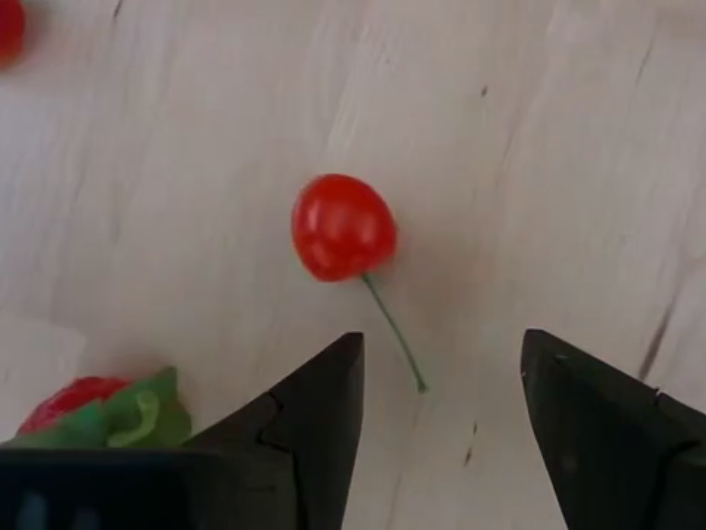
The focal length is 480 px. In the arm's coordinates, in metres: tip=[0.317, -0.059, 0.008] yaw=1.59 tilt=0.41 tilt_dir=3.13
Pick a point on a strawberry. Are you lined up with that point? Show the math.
Strawberry: pixel (97, 410)
Spot straight below the gripper: (427, 347)
Error right in the image ~ -0.071 m
Error up in the image ~ -0.011 m
Image right, in the arm's axes = (cos(yaw), sin(yaw)) = (cos(1.59), sin(1.59)) = (-0.019, 1.000)
Image up, in the arm's axes = (-sin(yaw), cos(yaw)) = (-1.000, -0.019)
Move = error right * image right + error up * image up = -0.071 * (-0.019, 1.000) + (-0.011) * (-1.000, -0.019) = (0.012, -0.071) m
Goal = tip + move = (0.317, -0.059) + (0.012, -0.071) = (0.329, -0.130) m
Length of the move = sqrt(0.012**2 + (-0.071)**2) = 0.072 m
Lined up (within 0.02 m)? 0.072 >= 0.02, so no
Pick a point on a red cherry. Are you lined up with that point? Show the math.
Red cherry: pixel (343, 227)
Spot straight below the gripper: (427, 347)
Error right in the image ~ -0.019 m
Error up in the image ~ 0.028 m
Image right, in the arm's axes = (cos(yaw), sin(yaw)) = (cos(1.59), sin(1.59)) = (-0.019, 1.000)
Image up, in the arm's axes = (-sin(yaw), cos(yaw)) = (-1.000, -0.019)
Move = error right * image right + error up * image up = -0.019 * (-0.019, 1.000) + 0.028 * (-1.000, -0.019) = (-0.028, -0.020) m
Goal = tip + move = (0.317, -0.059) + (-0.028, -0.020) = (0.289, -0.079) m
Length of the move = sqrt((-0.028)**2 + (-0.020)**2) = 0.034 m
Lined up (within 0.02 m)? 0.034 >= 0.02, so no
